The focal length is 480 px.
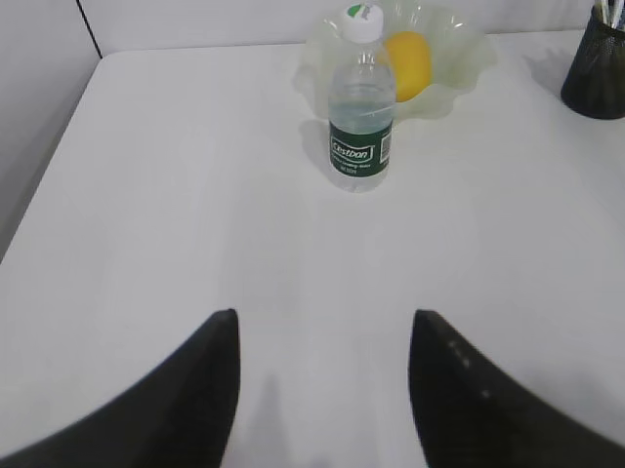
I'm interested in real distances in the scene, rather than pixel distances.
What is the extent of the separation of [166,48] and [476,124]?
1.390ft

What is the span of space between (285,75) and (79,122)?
0.25m

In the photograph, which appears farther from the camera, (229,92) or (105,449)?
(229,92)

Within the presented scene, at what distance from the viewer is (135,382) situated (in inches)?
14.05

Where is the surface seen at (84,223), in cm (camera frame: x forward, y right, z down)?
(46.1, -21.8, 0.7)

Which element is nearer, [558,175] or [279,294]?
[279,294]

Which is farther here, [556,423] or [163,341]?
[163,341]

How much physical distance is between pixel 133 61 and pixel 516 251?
531 mm

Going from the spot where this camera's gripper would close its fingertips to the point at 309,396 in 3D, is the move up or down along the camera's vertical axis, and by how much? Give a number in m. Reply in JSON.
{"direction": "down", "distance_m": 0.098}

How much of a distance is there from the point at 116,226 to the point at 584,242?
426mm

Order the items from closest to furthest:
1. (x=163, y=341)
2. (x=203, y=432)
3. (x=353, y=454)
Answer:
(x=203, y=432)
(x=353, y=454)
(x=163, y=341)

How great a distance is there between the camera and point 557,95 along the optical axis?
0.56m

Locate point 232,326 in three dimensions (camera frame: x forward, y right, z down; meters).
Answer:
(0.109, -0.018, 0.025)

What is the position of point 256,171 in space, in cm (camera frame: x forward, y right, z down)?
(50.1, -5.9, -4.7)

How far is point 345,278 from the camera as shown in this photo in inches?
16.14

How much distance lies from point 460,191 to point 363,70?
16.2 centimetres

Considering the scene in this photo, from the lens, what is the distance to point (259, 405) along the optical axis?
1.125 ft

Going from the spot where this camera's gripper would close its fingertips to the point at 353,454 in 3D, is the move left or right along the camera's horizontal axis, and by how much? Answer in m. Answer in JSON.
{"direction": "right", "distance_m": 0.024}

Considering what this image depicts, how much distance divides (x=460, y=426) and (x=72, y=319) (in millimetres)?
383

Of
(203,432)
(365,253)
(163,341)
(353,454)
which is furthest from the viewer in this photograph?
(365,253)

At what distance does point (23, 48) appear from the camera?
54.7 centimetres

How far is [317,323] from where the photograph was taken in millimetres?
383

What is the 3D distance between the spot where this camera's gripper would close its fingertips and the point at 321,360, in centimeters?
25.4

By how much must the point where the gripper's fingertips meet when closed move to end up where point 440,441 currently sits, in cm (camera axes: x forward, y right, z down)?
(-2.6, 2.3, 1.2)

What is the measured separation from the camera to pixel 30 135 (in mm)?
574

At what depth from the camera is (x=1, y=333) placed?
38.7 centimetres

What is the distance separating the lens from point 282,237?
442 millimetres
